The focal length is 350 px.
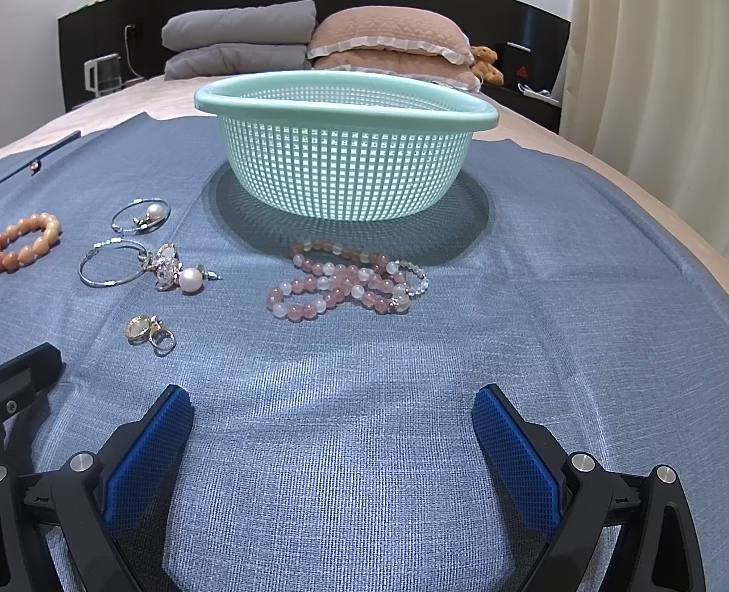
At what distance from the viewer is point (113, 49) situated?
1.180m

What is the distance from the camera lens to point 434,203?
24.0 centimetres

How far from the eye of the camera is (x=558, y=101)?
1.322m

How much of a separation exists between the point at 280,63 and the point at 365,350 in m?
1.346

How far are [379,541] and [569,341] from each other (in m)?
0.123

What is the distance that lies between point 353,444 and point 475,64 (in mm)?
1831

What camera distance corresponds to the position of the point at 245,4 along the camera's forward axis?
1.185 metres

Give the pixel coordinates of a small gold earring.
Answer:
(150, 332)

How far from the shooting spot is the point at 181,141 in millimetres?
308

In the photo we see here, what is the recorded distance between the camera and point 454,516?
0.087 m

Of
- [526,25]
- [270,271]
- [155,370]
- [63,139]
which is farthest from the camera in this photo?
[526,25]

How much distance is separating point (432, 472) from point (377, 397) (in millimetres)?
33

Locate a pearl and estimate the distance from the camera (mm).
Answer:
[155, 211], 190 mm

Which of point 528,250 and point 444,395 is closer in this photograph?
point 444,395

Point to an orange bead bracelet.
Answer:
(24,241)

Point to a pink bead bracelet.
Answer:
(345,279)

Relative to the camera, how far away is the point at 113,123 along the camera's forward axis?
0.432 m

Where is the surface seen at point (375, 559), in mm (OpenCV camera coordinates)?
(5, 73, 76)

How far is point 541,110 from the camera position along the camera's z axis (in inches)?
53.06

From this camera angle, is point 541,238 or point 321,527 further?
point 541,238

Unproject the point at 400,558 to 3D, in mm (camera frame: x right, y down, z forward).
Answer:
(12, 73, 77)

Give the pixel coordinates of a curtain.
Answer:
(670, 55)
